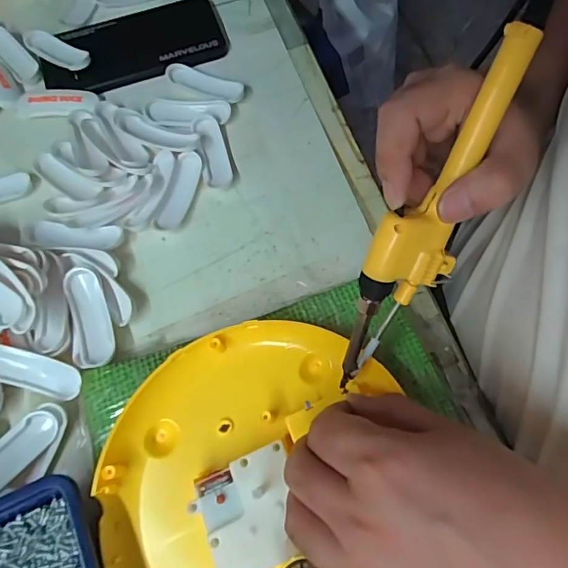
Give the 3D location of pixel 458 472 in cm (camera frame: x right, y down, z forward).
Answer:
(7.3, 7.8, 19.7)

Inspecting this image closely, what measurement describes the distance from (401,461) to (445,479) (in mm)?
19

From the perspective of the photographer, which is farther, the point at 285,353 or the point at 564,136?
the point at 285,353

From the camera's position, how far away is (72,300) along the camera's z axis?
0.354 meters

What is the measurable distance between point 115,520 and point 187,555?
4.5cm

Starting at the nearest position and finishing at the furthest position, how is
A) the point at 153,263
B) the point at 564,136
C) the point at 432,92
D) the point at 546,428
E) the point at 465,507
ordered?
the point at 465,507
the point at 432,92
the point at 564,136
the point at 546,428
the point at 153,263

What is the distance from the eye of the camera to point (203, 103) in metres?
0.407

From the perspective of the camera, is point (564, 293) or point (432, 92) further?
point (564, 293)

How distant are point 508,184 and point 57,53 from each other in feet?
1.332

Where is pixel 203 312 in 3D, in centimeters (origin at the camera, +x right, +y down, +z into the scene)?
(-5.7, 2.0, 35.8)

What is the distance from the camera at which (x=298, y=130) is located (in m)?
0.401

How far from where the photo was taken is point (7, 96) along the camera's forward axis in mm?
424

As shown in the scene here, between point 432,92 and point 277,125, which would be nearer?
point 432,92

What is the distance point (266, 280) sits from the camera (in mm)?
361

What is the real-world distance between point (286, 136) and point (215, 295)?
0.150m

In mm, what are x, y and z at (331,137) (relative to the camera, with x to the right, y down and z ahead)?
(42, -128, 399)

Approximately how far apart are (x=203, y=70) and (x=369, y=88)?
50.5 centimetres

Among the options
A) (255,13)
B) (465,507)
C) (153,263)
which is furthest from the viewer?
(255,13)

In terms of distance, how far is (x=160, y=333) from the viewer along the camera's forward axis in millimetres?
356

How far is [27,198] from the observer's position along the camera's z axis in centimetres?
39.4

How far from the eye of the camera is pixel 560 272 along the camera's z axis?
24.5 centimetres

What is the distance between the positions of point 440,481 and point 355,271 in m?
0.184

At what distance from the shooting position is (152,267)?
0.374m
